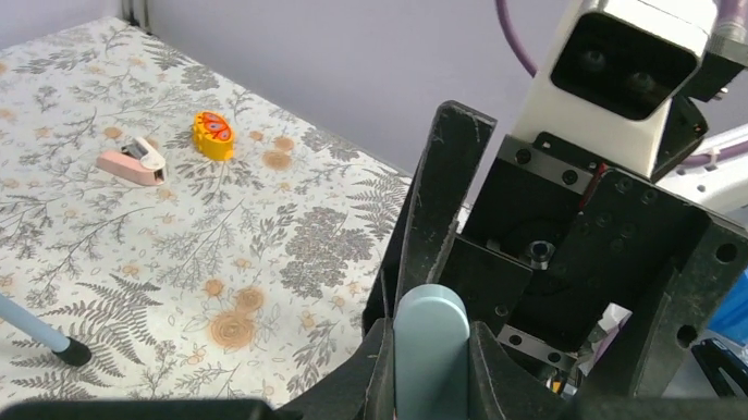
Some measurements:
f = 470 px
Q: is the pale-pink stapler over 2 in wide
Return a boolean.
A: true
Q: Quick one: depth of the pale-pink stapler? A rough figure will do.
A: 21 in
